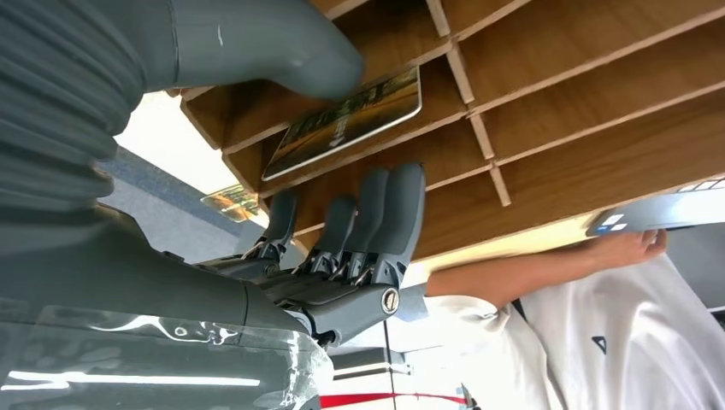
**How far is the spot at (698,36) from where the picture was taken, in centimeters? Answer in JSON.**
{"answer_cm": 14.1}

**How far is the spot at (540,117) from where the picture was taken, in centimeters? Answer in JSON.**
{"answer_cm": 15.9}

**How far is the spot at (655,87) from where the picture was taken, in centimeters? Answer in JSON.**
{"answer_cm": 14.2}

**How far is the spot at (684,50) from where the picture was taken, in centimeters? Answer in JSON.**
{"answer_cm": 14.2}

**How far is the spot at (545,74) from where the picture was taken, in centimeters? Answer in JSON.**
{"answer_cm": 13.8}

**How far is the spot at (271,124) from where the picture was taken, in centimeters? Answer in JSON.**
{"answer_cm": 16.1}

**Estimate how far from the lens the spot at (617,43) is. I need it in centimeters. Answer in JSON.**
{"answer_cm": 12.9}

